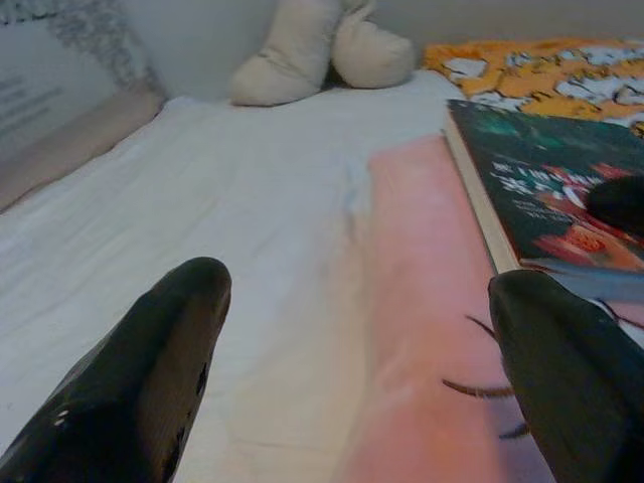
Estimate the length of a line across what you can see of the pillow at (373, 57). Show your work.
Actual size ≈ 19.6 cm
Edge pixels: (342, 22), (398, 84)
Apparent size = √((398 - 342)² + (84 - 22)²) = 84 px
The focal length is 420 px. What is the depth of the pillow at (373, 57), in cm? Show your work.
Distance from the camera = focal length · actual size / apparent size = 420 · 19.6 / 84 = 98.0 cm
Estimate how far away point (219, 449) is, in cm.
25.0
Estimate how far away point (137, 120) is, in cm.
98.5
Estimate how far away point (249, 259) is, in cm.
43.2
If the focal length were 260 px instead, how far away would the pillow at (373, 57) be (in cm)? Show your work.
Distance from the camera = focal length · actual size / apparent size = 260 · 19.6 / 84 = 60.7 cm
